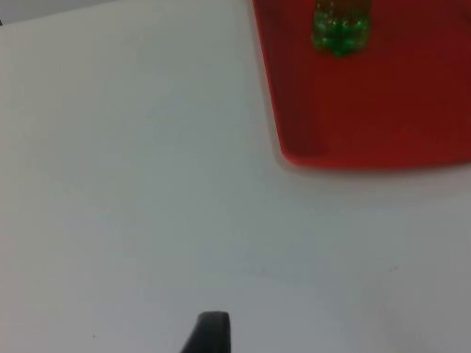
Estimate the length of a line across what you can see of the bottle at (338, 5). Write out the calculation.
Physical span ~ 5.4 cm
Edge pixels: (316, 4), (369, 8)
Span in the image = sqrt((369 - 316)**2 + (8 - 4)**2) = 53 px
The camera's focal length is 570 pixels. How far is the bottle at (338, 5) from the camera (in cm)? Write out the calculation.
Distance from the camera = focal length * physical span / span in the image = 570 * 5.4 / 53 = 58.1 cm
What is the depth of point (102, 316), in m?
0.443
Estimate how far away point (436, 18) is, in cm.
65.7
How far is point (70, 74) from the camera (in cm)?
63.7
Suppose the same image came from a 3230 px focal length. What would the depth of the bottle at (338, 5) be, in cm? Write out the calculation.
Distance from the camera = focal length * physical span / span in the image = 3230 * 5.4 / 53 = 329.1 cm
